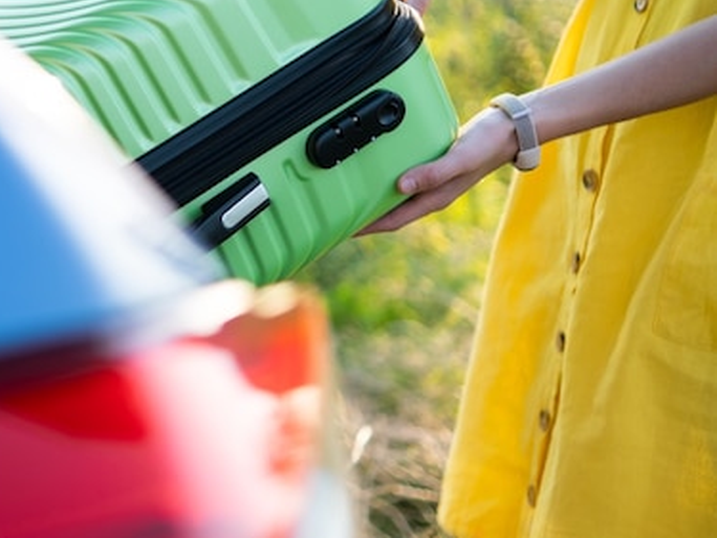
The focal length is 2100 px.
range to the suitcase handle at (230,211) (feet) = 6
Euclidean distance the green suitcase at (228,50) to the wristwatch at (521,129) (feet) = 1
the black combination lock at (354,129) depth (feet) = 6
